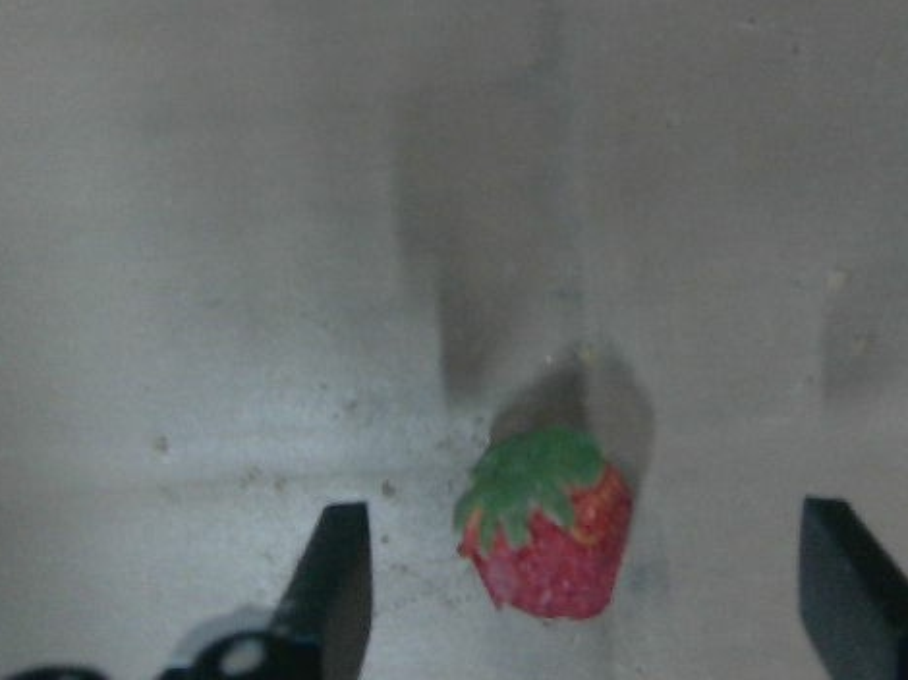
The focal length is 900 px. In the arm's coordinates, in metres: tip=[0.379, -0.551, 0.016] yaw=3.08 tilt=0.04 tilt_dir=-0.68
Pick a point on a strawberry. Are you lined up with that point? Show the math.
Strawberry: at (543, 514)
Where the gripper would land: (582, 542)
Offset right in the picture ≈ -0.007 m
Offset up in the picture ≈ 0.005 m
Picture right, in the arm's axes = (cos(yaw), sin(yaw)) = (cos(3.08), sin(3.08)) = (-0.998, 0.062)
Picture up, in the arm's axes = (-sin(yaw), cos(yaw)) = (-0.062, -0.998)
Move = offset right × picture right + offset up × picture up = -0.007 × (-0.998, 0.062) + 0.005 × (-0.062, -0.998) = (0.007, -0.005) m
Target = tip + move = (0.379, -0.551) + (0.007, -0.005) = (0.386, -0.556) m
Distance to move = √(0.007² + (-0.005)²) = 0.009 m
Lined up (within 0.02 m)? 0.009 < 0.02, so yes
